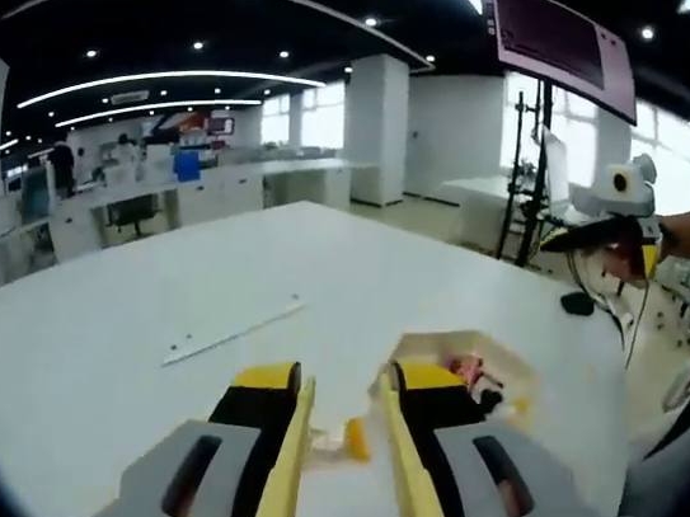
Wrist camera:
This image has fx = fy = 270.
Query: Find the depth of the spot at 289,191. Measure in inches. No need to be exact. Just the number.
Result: 131
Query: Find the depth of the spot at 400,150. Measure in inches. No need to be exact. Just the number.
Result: 167
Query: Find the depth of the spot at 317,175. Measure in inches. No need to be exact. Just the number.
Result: 116
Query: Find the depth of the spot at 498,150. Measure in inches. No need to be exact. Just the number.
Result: 143
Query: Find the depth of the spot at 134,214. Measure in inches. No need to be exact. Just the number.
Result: 90
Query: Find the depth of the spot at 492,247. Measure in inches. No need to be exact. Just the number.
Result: 95
